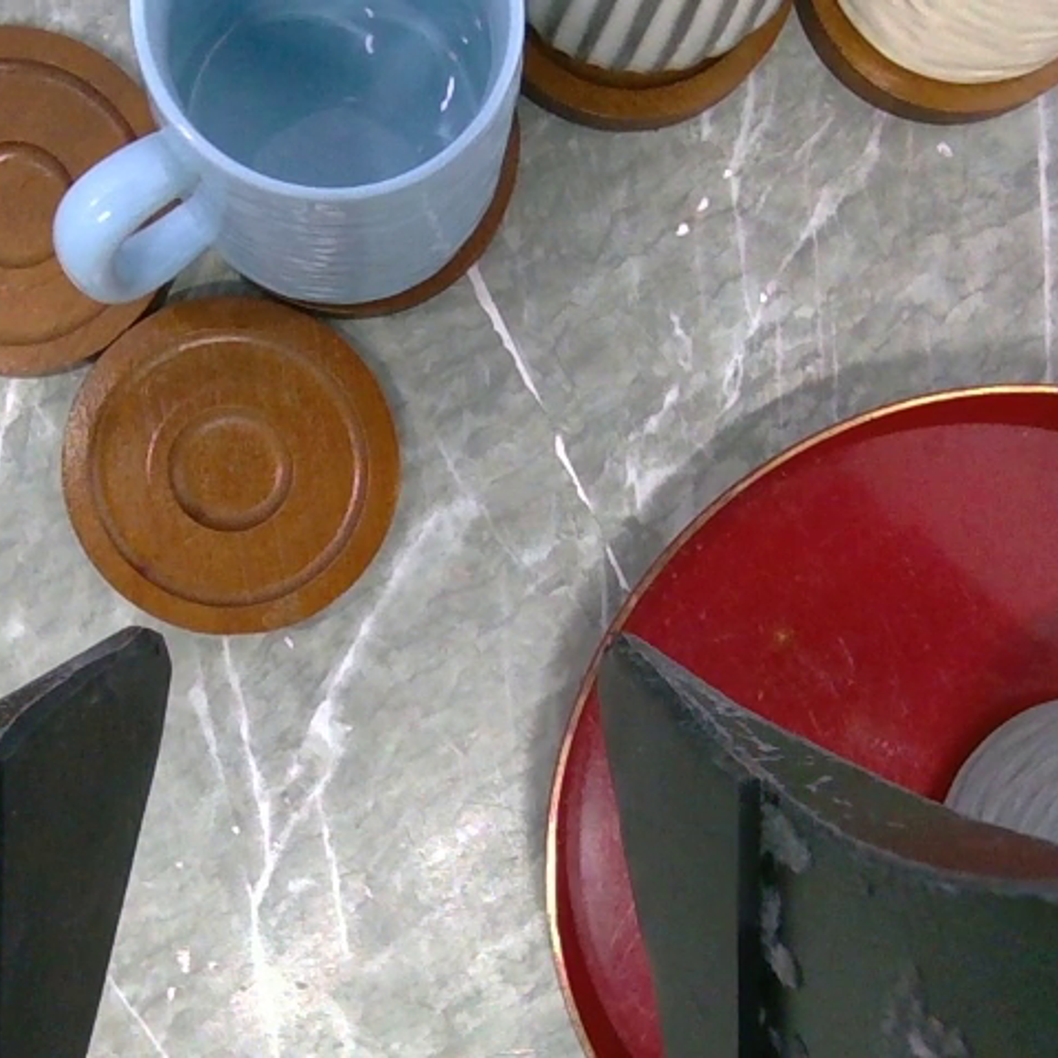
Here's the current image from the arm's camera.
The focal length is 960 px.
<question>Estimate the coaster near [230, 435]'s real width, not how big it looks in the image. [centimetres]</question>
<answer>10.8 centimetres</answer>
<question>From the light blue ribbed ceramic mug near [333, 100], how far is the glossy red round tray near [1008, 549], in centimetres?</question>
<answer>27.1 centimetres</answer>
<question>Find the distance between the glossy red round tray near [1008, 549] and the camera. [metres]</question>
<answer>0.323 metres</answer>
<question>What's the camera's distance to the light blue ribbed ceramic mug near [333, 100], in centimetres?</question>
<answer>30.4 centimetres</answer>
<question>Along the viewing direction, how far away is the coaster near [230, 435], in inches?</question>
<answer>12.2 inches</answer>
